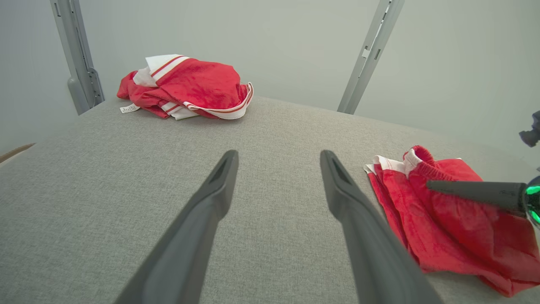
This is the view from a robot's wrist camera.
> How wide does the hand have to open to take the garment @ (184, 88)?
102 mm.
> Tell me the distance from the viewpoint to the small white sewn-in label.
355 mm.
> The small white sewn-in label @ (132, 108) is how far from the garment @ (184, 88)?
108 mm.
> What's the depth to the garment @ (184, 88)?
334 mm.
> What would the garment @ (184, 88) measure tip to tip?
240 mm.
